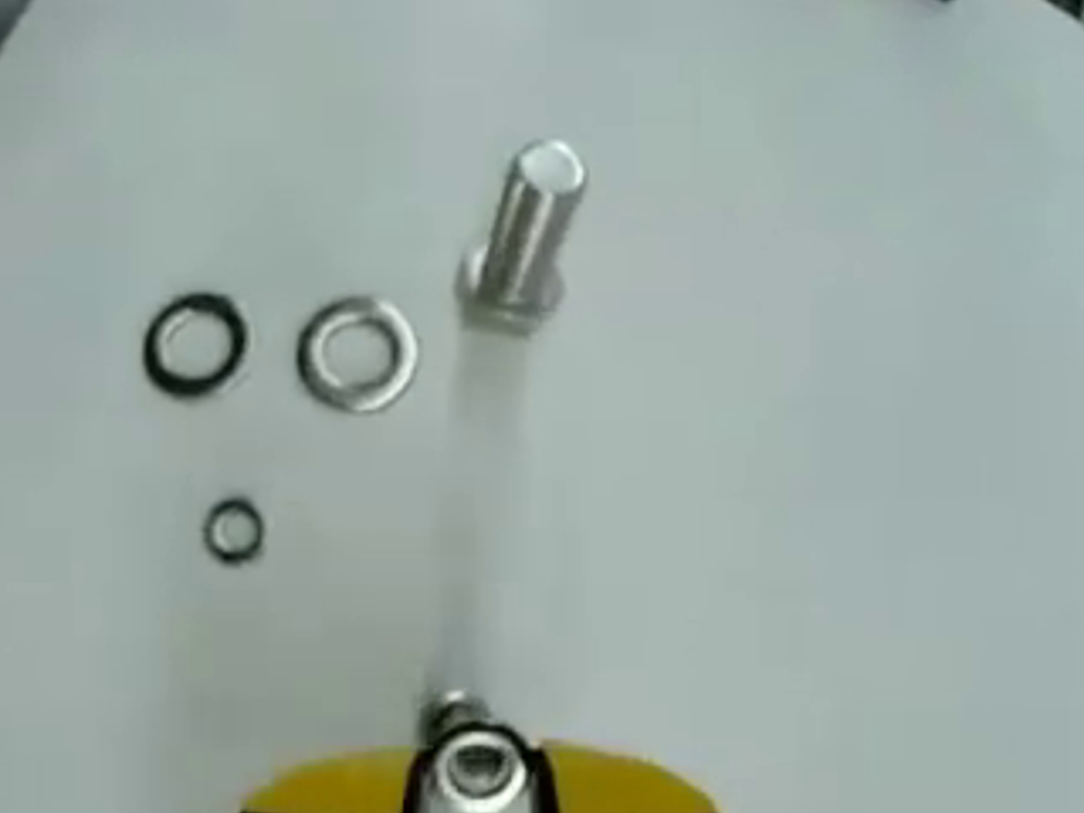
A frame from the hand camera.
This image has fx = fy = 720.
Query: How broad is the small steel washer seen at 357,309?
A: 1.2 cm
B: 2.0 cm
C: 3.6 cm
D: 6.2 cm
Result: C
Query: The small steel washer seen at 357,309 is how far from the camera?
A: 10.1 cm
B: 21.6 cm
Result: B
